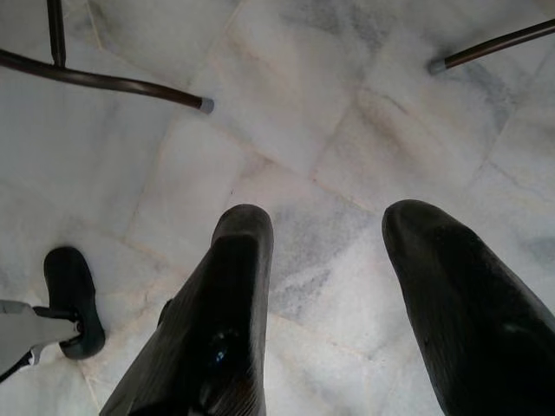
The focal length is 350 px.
**Question:** Could you work out the distance between the spot at pixel (x=92, y=152) and the spot at pixel (x=518, y=227) (centimeters)? Number only.
**Answer:** 79.3

**Question:** How far apart, point to point, are the spot at pixel (x=297, y=362) and the spot at pixel (x=288, y=141) (centimeters)? Number only.
**Answer:** 39.8

**Question:** How much distance separates the camera from the spot at pixel (x=519, y=198) (centimeters)? Number only.
**Answer:** 66.9

**Question:** What's the distance to the spot at pixel (x=432, y=155) from the camera position (centimeters)? Number only.
**Answer:** 65.5

**Question:** Is the spot at pixel (x=288, y=141) less than 40 cm away from where the picture was taken? Reply YES or NO.
**Answer:** NO

**Question:** From the camera, how far is the spot at pixel (x=297, y=362) (centimeters)? Number only.
**Answer:** 63.0

**Question:** Depth reading at the spot at pixel (x=518, y=227) (centimeters)? Number only.
**Answer:** 66.7

